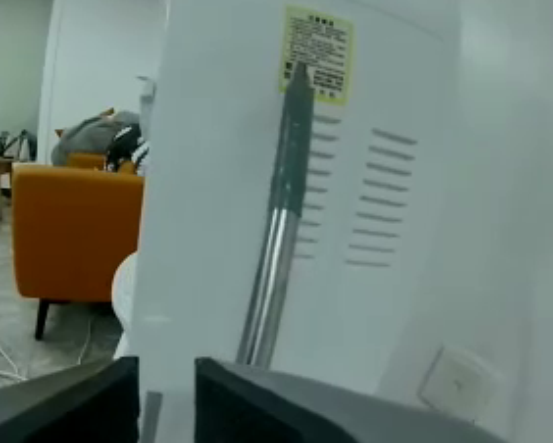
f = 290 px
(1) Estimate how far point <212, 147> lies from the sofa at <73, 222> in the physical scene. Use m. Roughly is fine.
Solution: 0.67 metres
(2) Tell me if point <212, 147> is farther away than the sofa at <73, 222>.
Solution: no
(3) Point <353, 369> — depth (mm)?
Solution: 319 millimetres
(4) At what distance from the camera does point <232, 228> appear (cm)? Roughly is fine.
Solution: 23 centimetres
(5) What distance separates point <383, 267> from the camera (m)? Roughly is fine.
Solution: 0.29 metres
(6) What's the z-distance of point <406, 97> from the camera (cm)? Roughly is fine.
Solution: 26 centimetres
